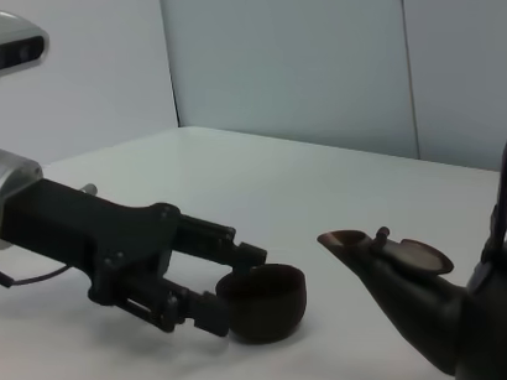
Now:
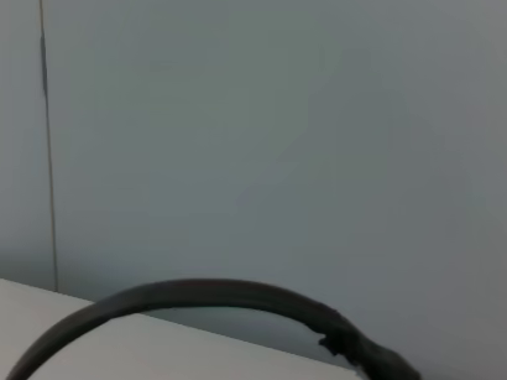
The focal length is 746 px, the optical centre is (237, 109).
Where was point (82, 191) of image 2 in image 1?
[437, 76]
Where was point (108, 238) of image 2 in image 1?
[463, 114]
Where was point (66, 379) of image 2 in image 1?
[453, 212]
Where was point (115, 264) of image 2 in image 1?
[471, 135]
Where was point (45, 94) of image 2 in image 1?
out of view
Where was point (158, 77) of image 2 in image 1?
out of view
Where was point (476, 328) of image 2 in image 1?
out of view
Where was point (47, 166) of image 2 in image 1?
[405, 58]
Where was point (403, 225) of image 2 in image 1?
out of view
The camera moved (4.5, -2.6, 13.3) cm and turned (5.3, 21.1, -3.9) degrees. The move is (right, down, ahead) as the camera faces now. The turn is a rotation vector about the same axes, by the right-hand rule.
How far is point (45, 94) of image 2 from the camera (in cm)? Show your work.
Match in image 1: out of view, so can't triangulate
Depth ≈ 60.8 cm
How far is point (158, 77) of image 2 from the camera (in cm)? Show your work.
Match in image 1: out of view, so can't triangulate
Depth ≈ 55.2 cm
